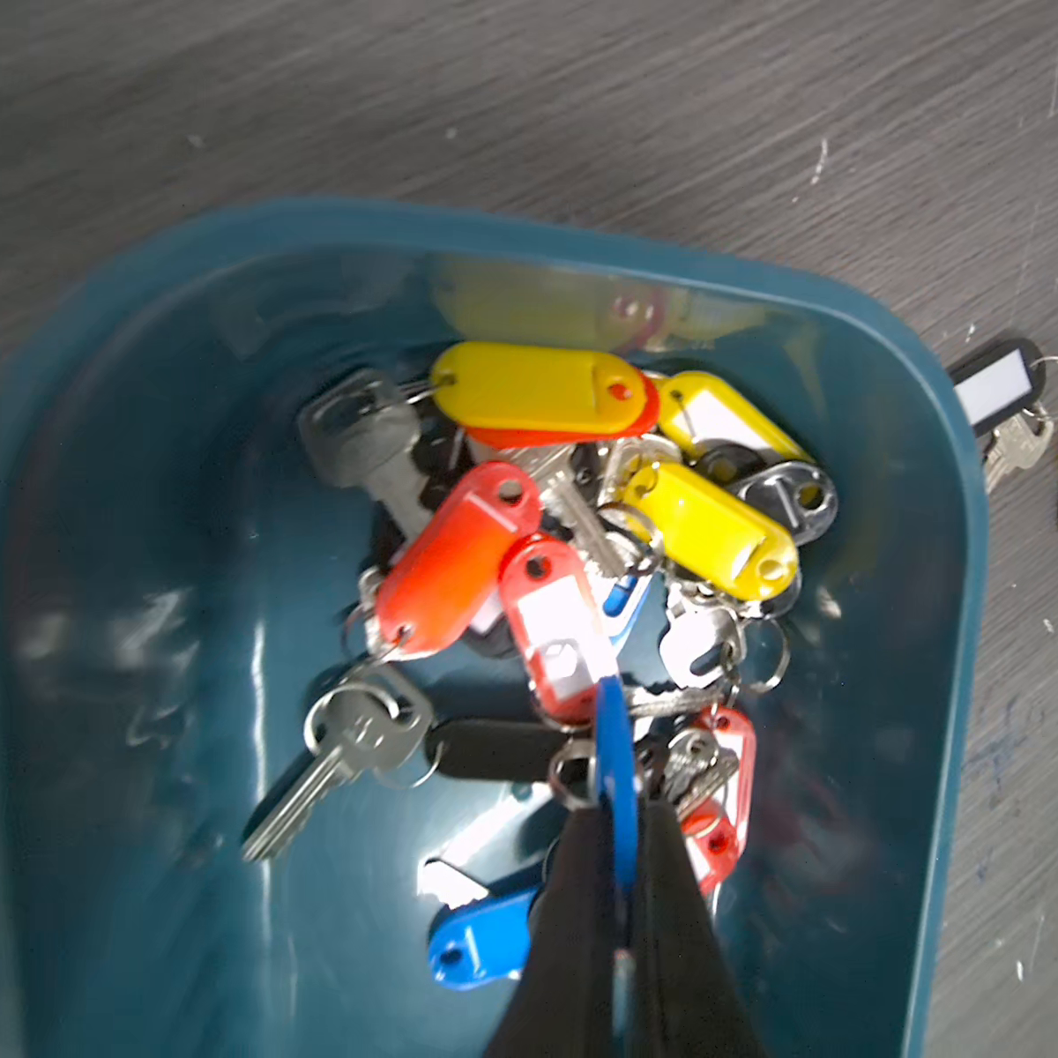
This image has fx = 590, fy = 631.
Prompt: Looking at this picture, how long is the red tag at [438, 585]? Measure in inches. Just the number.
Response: 1.9

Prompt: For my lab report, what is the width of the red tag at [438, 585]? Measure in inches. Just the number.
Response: 0.8

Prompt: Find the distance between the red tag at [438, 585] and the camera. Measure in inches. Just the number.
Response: 5.3

